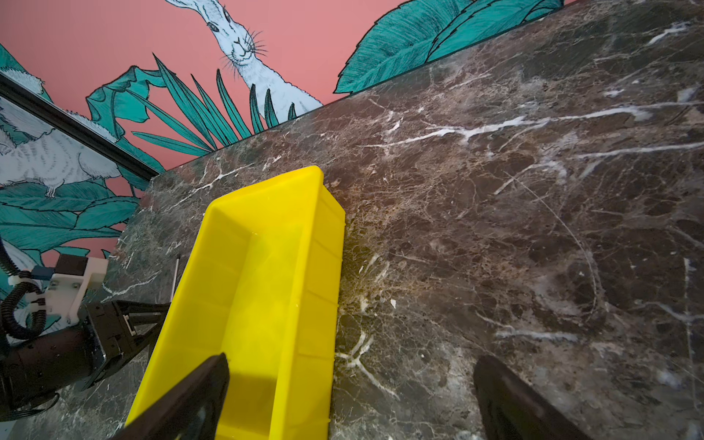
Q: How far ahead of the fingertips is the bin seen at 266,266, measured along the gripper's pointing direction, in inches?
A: about 8.1 in
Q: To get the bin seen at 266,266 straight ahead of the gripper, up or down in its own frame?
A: down
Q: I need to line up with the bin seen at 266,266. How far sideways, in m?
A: 0.104 m to the left
